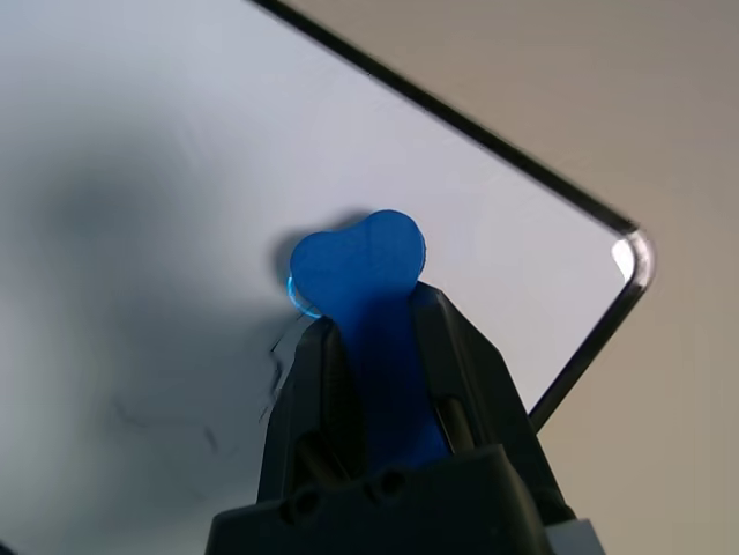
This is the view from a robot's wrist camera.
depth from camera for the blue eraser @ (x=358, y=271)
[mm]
116 mm

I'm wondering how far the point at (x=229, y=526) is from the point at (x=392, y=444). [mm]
64 mm

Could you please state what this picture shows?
The picture shows a black gripper holding a blue object against a white board with a dark frame.

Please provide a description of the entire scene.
A black gripper holds a blue object with a rounded, two-lobed end against a white board with a dark frame. Some faint dark marks are visible on the board, and its metallic corner can be seen on the right. A plain beige surface lies beyond the frame.

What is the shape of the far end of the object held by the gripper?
Rounded, with two lobes

